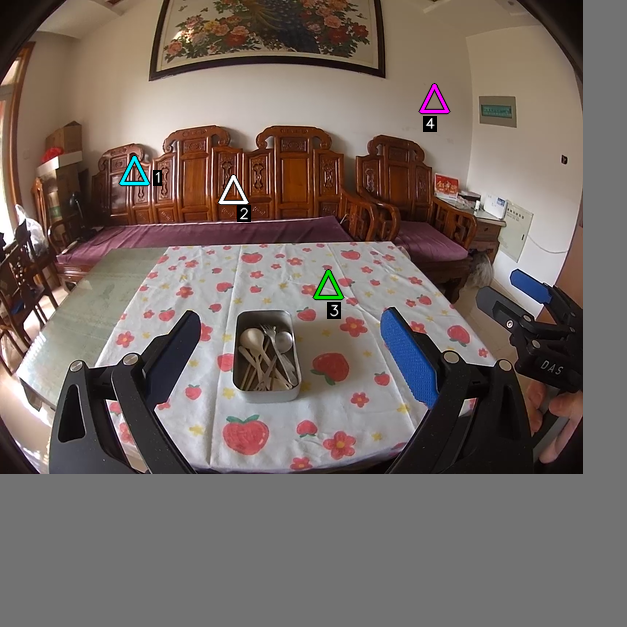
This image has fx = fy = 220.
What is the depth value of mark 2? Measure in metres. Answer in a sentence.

The camera is 1.5 meters from mark 2.

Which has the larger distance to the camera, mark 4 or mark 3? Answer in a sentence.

I think mark 4.

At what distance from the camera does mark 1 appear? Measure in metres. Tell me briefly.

Maybe 1.3 meters.

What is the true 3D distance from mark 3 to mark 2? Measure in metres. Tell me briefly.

Roughly 1.1 meters in a straight line.

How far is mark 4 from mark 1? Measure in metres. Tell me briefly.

Looks like 2.5 meters.

